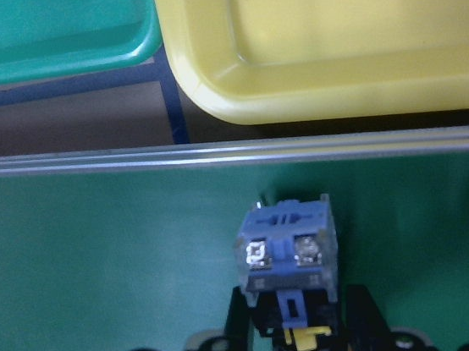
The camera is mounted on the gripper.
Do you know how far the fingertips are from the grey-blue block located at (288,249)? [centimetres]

5

